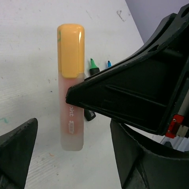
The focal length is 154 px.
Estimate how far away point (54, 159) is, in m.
0.252
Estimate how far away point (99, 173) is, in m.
0.299
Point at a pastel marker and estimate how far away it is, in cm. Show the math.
Position in the image: (71, 118)
Edge pixels: (70, 23), (70, 151)
Size in pixels = 151 - 23 = 128 px
True size ≈ 11.1 cm
Distance from the camera = focal length × true size / size in pixels = 154 × 11.1 / 128 = 13.4 cm
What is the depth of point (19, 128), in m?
0.110
